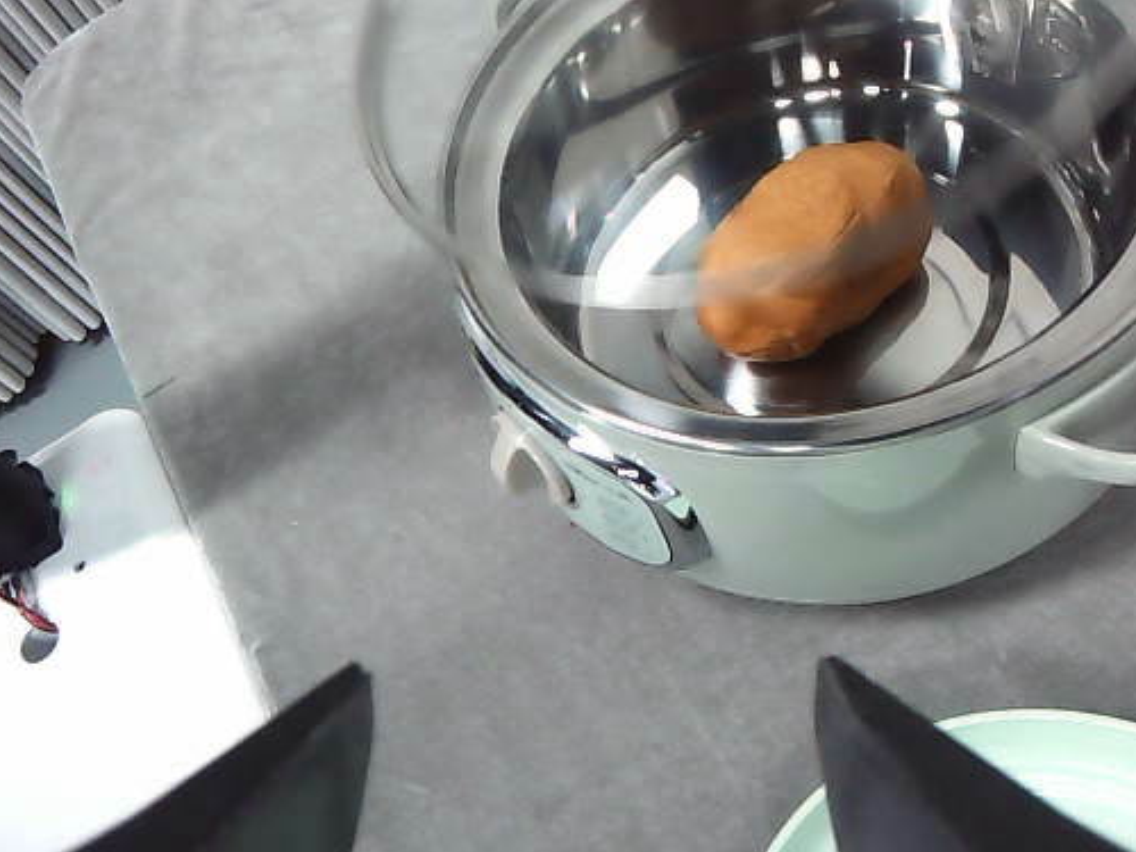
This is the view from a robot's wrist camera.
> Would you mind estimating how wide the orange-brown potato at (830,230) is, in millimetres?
60
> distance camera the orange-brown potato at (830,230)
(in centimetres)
34.0
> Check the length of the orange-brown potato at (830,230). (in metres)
0.091
